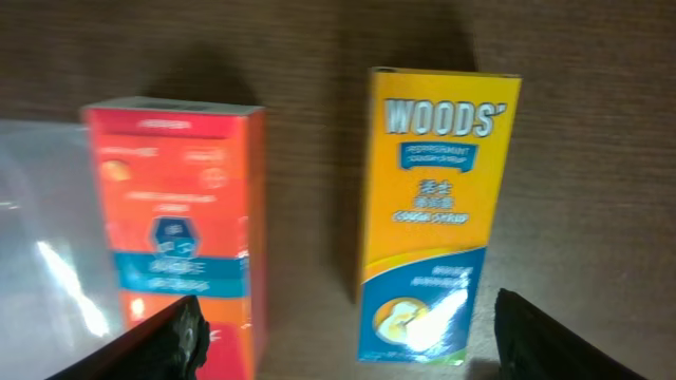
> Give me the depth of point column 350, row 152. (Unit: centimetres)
18.2 centimetres.
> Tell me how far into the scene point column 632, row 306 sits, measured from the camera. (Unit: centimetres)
20.8 centimetres.
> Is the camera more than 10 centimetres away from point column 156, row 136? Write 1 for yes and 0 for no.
1
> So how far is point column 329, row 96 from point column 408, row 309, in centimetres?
11.2 centimetres.
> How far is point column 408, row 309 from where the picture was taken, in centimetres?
16.3 centimetres.
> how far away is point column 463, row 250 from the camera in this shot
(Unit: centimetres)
15.1 centimetres.
